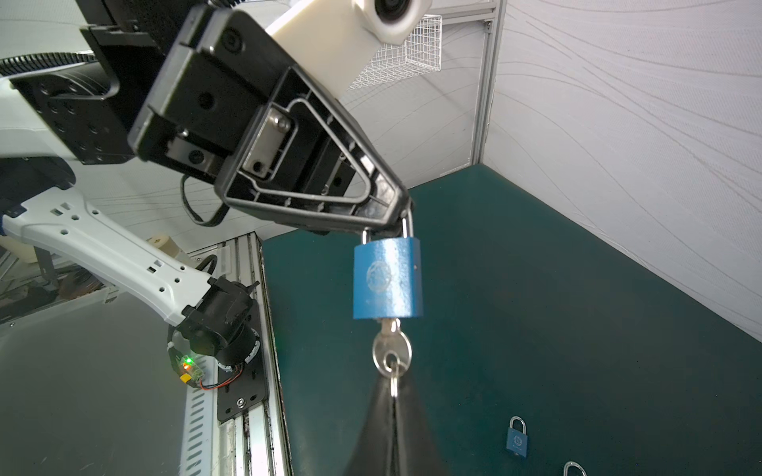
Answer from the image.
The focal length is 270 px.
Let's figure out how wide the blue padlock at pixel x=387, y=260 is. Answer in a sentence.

The estimated width of the blue padlock at pixel x=387, y=260 is 0.9 inches.

